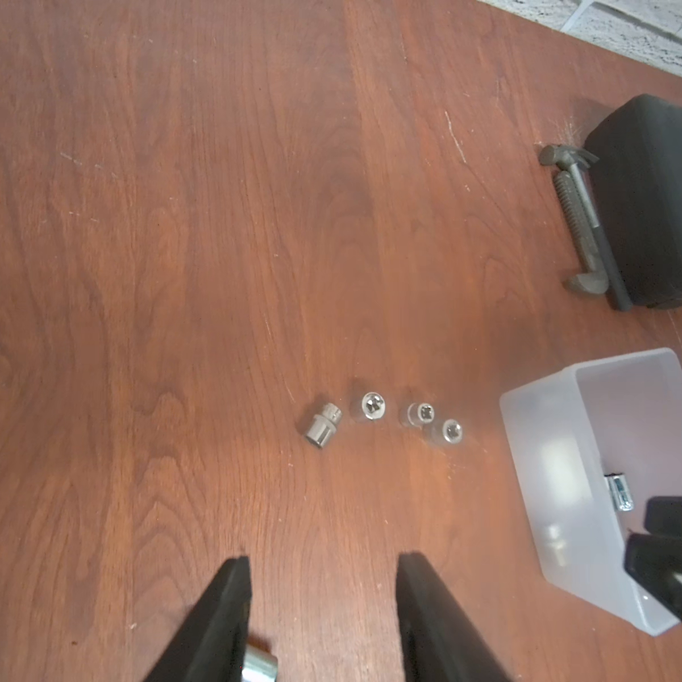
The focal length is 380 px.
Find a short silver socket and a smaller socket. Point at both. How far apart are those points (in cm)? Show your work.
Short silver socket: at (443, 432), depth ≈ 25.6 cm
Smaller socket: at (321, 429), depth ≈ 23.4 cm
Gap in the image plane ≈ 8.1 cm
Depth gap = 25.6 - 23.4 = 2.2 cm
Distance = √(gap in the image plane² + depth gap²) = √(8.1² + 2.2²) = 8.4 cm
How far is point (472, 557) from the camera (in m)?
0.263
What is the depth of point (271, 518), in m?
0.227
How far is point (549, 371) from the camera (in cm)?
32.9
